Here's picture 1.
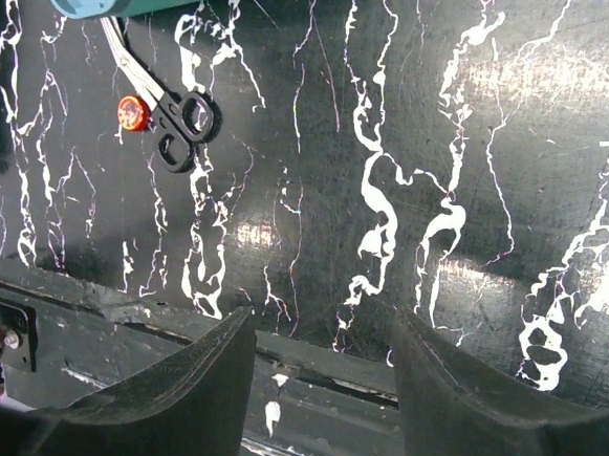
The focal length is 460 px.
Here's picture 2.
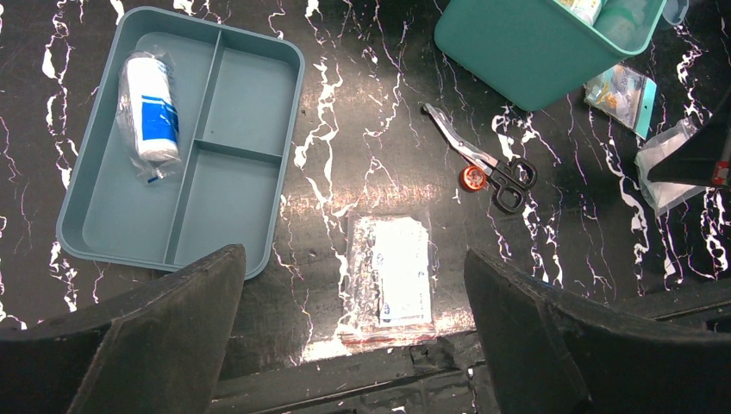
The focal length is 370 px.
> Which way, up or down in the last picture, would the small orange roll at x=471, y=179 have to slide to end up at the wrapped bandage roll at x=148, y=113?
up
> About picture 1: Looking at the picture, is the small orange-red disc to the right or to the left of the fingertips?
left
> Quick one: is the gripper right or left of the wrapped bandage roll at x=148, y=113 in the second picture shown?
right
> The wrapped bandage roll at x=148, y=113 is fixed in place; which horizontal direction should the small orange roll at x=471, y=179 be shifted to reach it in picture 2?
left
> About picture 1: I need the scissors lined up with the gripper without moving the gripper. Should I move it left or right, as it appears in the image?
right
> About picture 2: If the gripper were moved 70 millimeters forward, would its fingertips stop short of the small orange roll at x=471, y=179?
yes
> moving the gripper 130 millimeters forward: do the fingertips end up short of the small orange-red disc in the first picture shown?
yes
